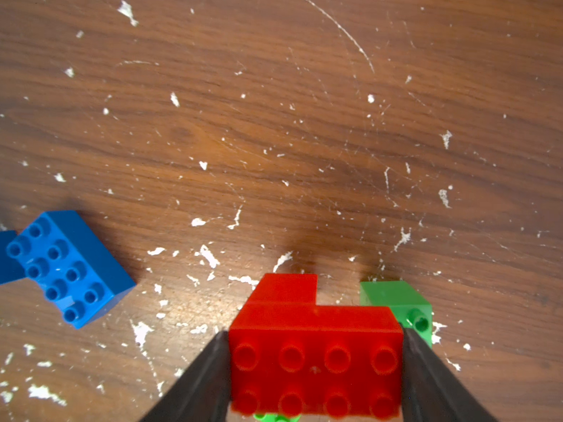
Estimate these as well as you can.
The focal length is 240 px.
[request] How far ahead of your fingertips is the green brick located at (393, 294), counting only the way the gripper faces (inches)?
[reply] 1.9 in along the approach axis.
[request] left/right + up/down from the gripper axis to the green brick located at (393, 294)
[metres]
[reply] The gripper should go 0.051 m to the right and 0.020 m down.
